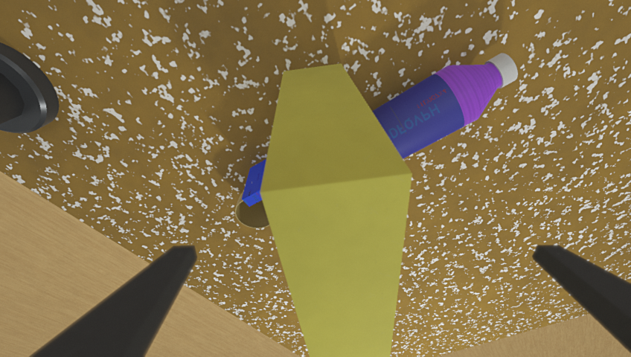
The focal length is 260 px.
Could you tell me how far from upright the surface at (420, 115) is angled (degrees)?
58 deg
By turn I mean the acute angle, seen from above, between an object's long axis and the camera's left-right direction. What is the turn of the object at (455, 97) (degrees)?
33 deg
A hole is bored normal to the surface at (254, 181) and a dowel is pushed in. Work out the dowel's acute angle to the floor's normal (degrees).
90 deg
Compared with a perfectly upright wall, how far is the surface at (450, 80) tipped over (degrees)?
29 deg
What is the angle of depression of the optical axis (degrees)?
55 deg
